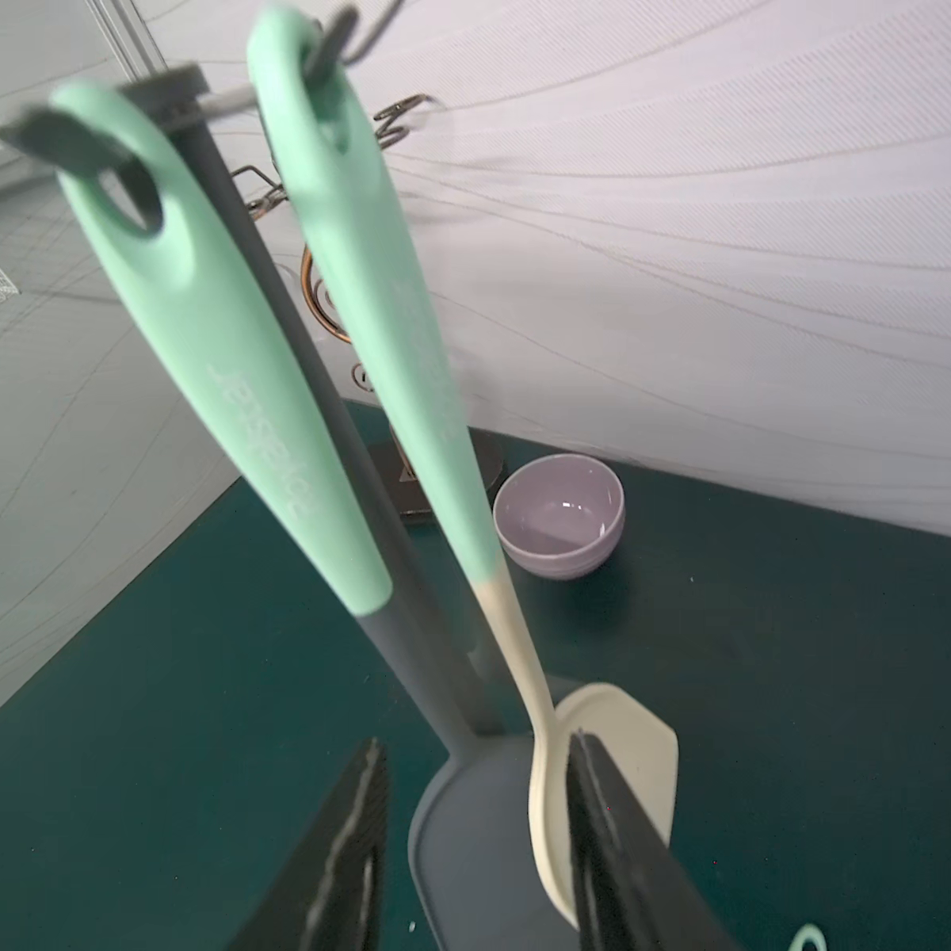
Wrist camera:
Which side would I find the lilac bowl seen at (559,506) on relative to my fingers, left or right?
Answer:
right
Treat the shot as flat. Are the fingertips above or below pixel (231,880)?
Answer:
above
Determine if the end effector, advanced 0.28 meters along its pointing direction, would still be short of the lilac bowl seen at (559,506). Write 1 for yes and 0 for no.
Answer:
1
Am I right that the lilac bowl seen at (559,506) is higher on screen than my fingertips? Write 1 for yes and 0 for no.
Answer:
1
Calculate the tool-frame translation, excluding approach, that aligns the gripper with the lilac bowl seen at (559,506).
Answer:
0.087 meters to the right; 0.179 meters down
